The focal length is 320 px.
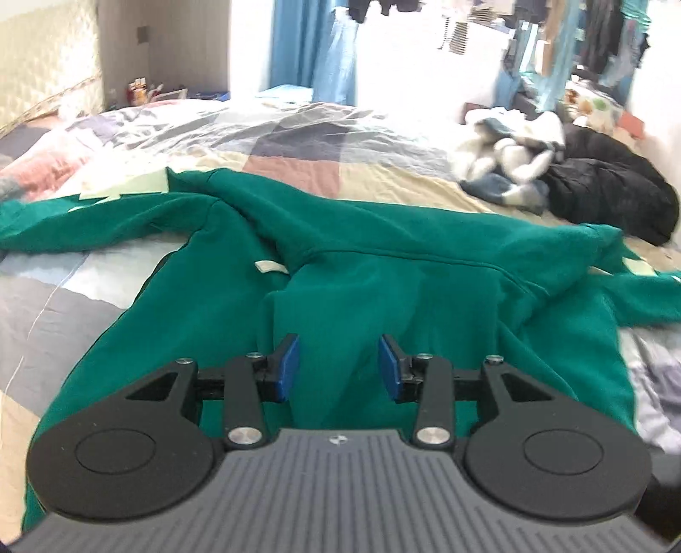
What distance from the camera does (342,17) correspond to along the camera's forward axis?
116.5cm

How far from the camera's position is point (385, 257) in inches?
13.64

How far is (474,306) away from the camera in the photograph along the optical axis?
0.299 metres

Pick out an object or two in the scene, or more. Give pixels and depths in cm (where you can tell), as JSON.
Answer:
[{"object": "black padded jacket", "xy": [613, 192]}, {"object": "large green fleece hooded sweatshirt", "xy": [383, 289], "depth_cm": 30.9}, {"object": "patchwork quilted bedcover", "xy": [298, 141], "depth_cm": 67.4}, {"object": "small white label", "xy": [270, 266], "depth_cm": 33.1}]

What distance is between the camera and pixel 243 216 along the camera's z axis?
385mm

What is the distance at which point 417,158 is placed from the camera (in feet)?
2.134

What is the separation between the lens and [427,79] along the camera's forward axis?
2.026m

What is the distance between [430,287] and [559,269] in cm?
18.6

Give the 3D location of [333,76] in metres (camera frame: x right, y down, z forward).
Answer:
(-0.044, -0.996, 1.440)

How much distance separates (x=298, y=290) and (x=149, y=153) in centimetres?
59.4

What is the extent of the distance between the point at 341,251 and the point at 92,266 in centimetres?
35.5

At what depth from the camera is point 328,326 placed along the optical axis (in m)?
0.260

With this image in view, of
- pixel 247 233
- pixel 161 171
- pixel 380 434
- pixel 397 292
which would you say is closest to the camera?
pixel 380 434

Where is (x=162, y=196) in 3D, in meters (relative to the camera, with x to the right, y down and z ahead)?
(-0.248, -0.099, 0.384)

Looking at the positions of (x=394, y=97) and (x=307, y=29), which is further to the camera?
(x=394, y=97)

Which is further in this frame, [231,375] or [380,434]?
[231,375]

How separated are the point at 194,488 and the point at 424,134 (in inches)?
33.60

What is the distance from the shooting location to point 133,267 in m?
0.358
